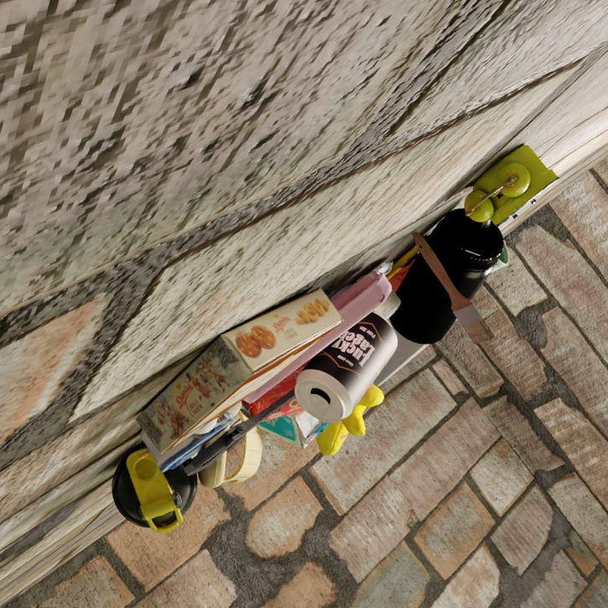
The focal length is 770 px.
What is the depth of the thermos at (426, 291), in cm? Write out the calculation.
Opposite edges: (488, 222), (406, 339)
True size parallel to the image plane ≈ 17.5 cm
Apparent size = √((488 - 406)² + (339 - 222)²) = 143 px
Depth = focal length × true size / apparent size = 770 × 17.5 / 143 = 94.2 cm
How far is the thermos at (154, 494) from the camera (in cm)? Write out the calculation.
Opposite edges: (115, 469), (187, 509)
True size parallel to the image plane ≈ 10.3 cm
Apparent size = √((187 - 115)² + (509 - 469)²) = 82 px
Depth = focal length × true size / apparent size = 770 × 10.3 / 82 = 96.7 cm
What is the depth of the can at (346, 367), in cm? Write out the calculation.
Opposite edges: (382, 318), (309, 413)
True size parallel to the image plane ≈ 13.6 cm
Apparent size = √((382 - 309)² + (413 - 318)²) = 120 px
Depth = focal length × true size / apparent size = 770 × 13.6 / 120 = 87.3 cm
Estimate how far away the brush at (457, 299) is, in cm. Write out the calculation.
Opposite edges: (413, 233), (485, 341)
True size parallel to the image plane ≈ 14.2 cm
Apparent size = √((485 - 413)² + (341 - 233)²) = 130 px
Depth = focal length × true size / apparent size = 770 × 14.2 / 130 = 84.1 cm
